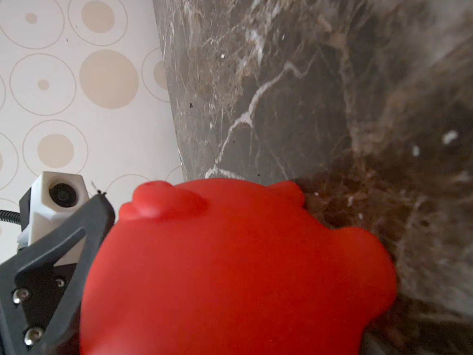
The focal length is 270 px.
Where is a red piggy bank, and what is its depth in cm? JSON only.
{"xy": [234, 297], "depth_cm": 7.8}
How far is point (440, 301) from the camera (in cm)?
7.7
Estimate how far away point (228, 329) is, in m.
0.07
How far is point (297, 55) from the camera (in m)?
0.12
